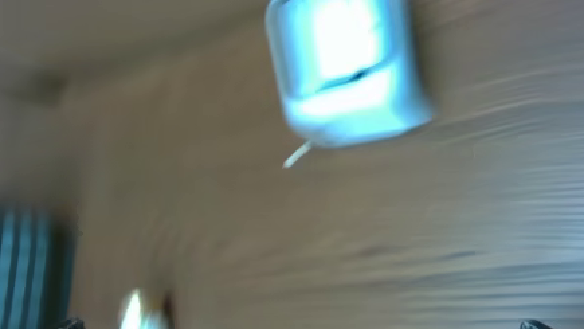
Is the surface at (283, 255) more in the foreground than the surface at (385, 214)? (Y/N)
N
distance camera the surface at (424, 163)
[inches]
About 13in.
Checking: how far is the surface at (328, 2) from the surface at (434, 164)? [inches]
Around 6in.
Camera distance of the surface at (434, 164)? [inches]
The surface at (434, 164) sits about 13in away.
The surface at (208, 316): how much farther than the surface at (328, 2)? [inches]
5in, approximately.
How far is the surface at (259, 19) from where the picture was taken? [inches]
The camera is 19in from the surface at (259, 19).
